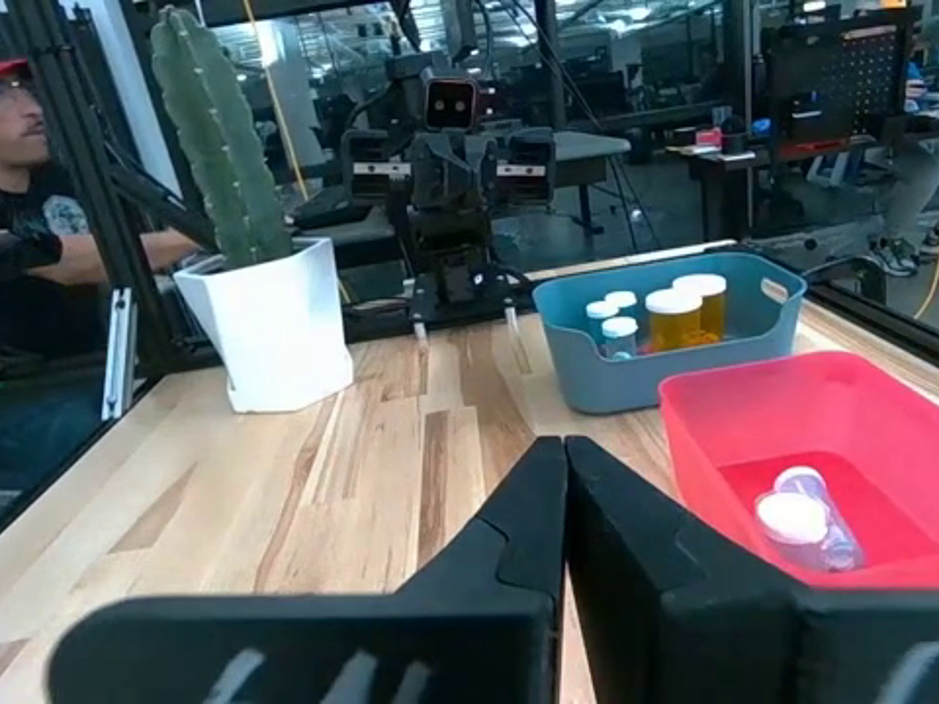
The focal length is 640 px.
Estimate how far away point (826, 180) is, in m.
3.44
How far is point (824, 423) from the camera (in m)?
0.41
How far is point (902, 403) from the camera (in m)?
0.35
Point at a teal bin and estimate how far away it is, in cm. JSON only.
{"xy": [603, 384], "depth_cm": 48.6}
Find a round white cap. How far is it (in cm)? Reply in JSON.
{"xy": [668, 302], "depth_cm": 52.7}
